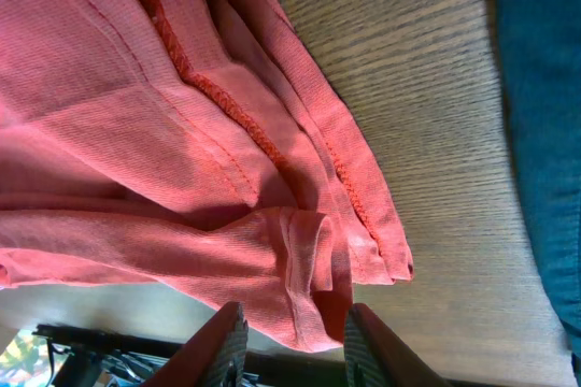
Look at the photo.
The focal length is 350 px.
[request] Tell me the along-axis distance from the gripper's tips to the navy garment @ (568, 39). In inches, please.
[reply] 0.4 inches
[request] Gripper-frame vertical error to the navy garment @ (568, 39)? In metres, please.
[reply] Up: 0.070 metres
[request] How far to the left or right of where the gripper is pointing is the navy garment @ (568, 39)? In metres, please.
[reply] Right: 0.059 metres
